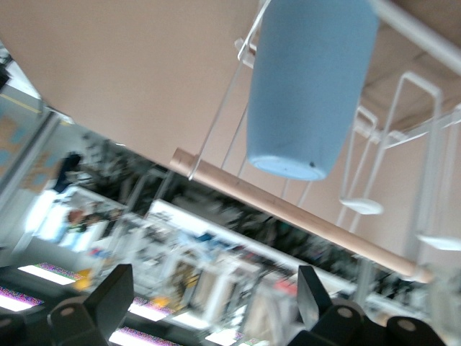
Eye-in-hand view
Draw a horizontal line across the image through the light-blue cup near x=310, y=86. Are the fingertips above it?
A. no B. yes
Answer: A.
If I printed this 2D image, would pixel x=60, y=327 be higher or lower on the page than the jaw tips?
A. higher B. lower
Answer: B.
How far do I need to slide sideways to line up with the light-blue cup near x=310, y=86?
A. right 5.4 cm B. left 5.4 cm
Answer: A.
